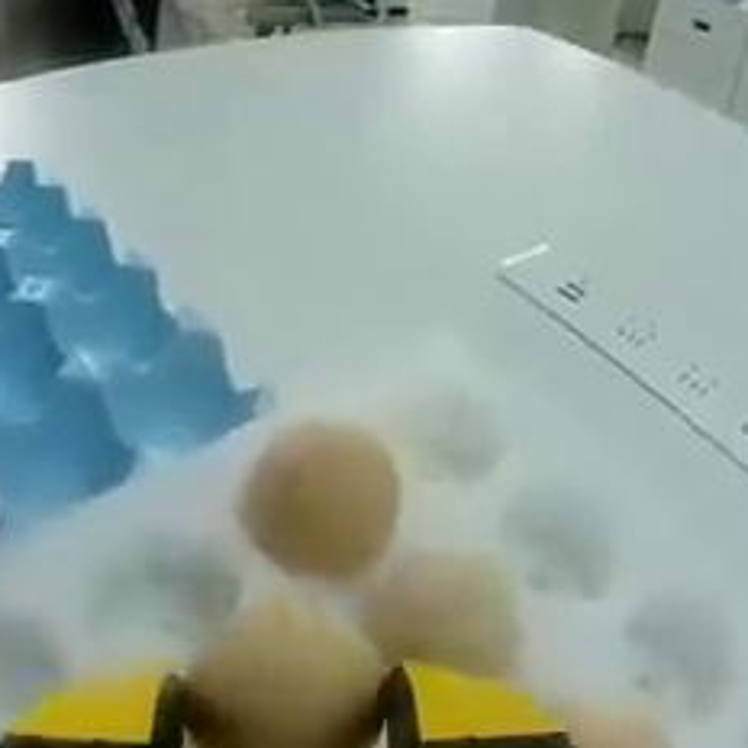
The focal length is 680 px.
* **depth reading for the blue egg tray near 75,382:** 22 cm
* **the brown egg near 320,501 aperture needed:** 4 cm
* **the white power strip near 636,333-the brown egg near 320,501 closer to camera:** the brown egg
* **d(the brown egg near 320,501, the white power strip near 636,333):** 23 cm
